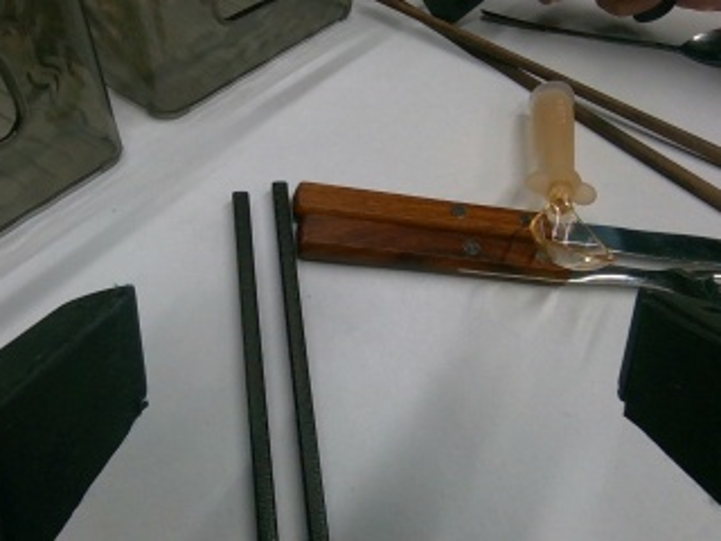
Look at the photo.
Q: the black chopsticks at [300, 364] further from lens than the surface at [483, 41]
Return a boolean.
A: False
